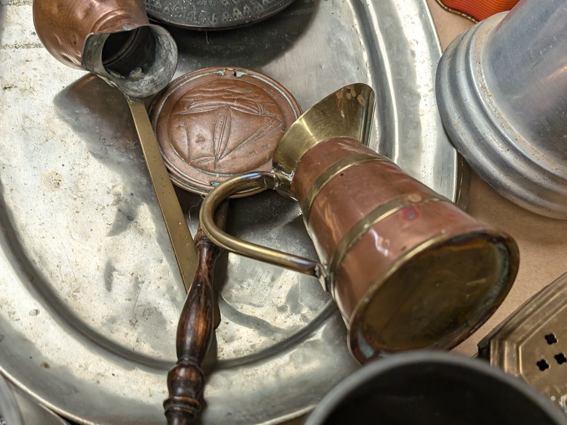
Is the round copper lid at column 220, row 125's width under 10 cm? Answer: Yes.
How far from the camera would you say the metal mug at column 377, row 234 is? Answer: Around 28.5 cm.
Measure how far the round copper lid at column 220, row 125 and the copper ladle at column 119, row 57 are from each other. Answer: Somewhere around 5.4 cm.
